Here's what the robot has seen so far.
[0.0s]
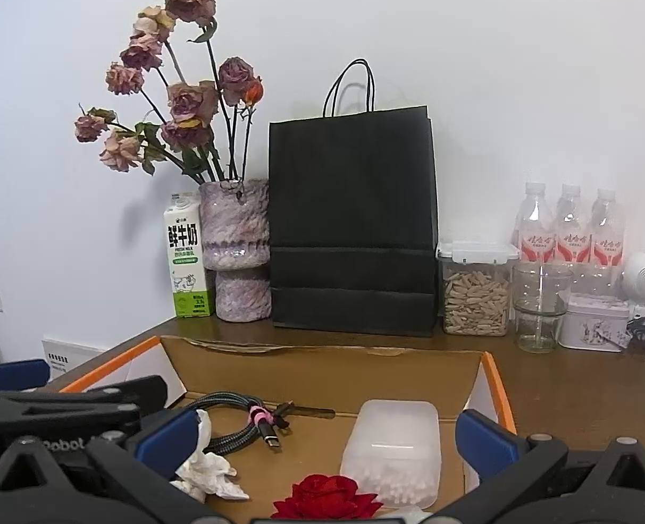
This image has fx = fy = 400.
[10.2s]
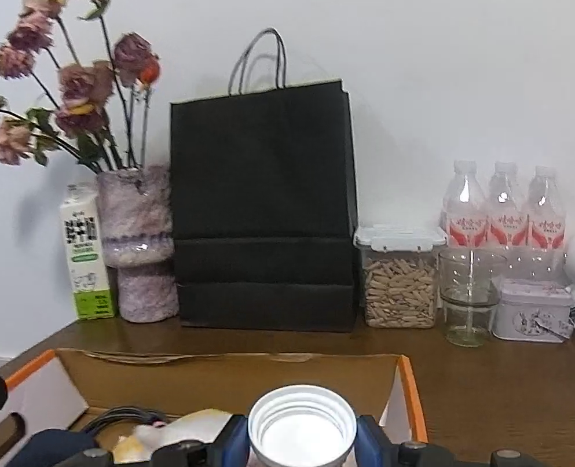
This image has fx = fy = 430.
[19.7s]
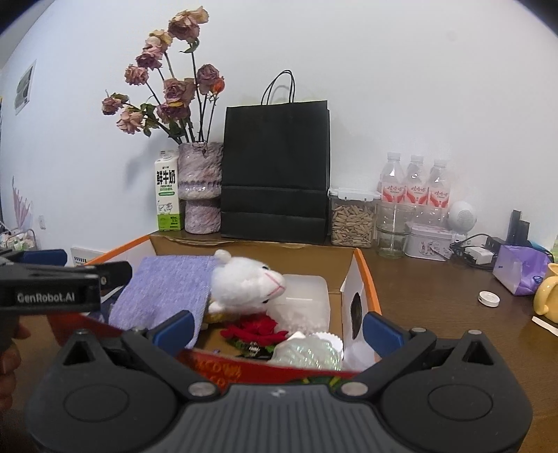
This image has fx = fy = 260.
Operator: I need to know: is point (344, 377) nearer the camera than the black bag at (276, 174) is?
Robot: yes
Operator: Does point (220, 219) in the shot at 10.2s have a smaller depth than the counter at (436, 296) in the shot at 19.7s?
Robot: no
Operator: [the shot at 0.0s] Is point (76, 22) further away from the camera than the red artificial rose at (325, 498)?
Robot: yes
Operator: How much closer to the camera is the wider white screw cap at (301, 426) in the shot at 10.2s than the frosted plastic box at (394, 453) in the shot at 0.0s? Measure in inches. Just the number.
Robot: 4
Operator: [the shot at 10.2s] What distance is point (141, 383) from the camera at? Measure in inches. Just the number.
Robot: 14
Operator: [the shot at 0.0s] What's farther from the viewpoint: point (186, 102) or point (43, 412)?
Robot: point (186, 102)
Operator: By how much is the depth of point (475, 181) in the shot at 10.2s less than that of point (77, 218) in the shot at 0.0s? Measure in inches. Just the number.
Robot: 15
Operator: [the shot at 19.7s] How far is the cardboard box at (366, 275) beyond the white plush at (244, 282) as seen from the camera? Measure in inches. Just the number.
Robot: 2
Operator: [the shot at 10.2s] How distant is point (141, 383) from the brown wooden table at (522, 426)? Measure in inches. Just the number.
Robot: 14
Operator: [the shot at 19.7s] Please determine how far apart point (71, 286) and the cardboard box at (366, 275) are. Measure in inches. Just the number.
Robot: 10
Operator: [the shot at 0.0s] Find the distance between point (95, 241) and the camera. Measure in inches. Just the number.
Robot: 36
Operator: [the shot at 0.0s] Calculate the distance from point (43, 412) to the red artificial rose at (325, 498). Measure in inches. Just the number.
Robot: 6
